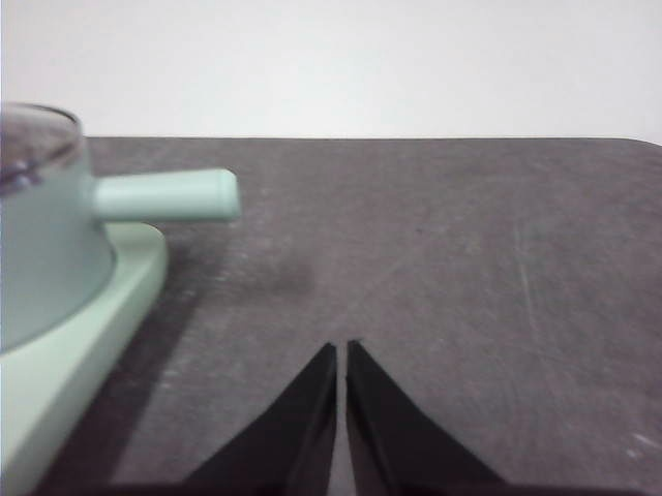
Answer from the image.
Tell me: point [139, 21] or point [279, 326], which is nearer the camera?
Answer: Point [279, 326].
Which one's nearer, point [88, 327] or point [241, 153]?
Answer: Point [88, 327].
Report the depth value at point [244, 215]. Roughly is fine.
Answer: Around 49 centimeters.
Is it point [516, 442] or point [287, 167] that's farther from the camera?
Answer: Point [287, 167].
